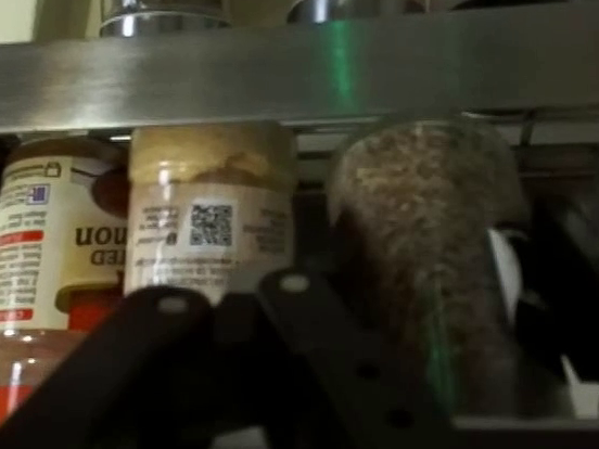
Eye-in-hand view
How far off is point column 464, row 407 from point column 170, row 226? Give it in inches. Somewhere around 3.0 in.
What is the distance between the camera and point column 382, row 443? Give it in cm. It's roughly 8.6 cm from the lens.
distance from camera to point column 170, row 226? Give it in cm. Looks like 18.2 cm.
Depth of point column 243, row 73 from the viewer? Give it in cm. Depth: 17.7 cm.
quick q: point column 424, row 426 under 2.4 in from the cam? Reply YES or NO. NO
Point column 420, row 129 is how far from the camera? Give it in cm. The camera is 16.3 cm from point column 420, row 129.
